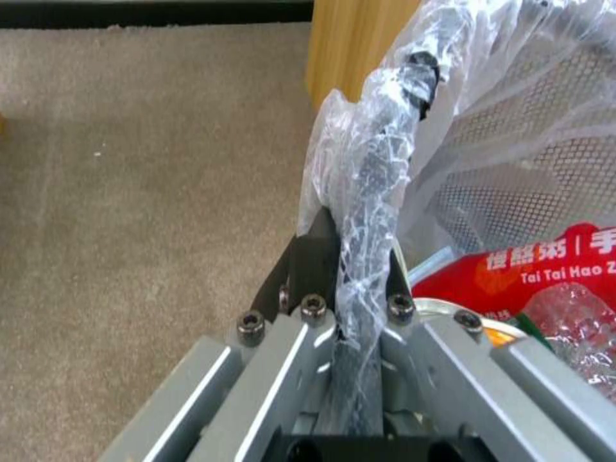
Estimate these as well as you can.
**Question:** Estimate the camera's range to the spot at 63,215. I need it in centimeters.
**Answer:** 51.8 centimeters

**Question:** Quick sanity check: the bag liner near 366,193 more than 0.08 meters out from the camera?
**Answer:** yes

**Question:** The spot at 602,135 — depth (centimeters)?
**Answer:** 16.3 centimeters

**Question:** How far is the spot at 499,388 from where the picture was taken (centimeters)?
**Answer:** 6.9 centimeters

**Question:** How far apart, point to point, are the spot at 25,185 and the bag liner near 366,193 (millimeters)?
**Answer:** 666 millimeters

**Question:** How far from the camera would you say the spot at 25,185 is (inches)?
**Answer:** 21.0 inches

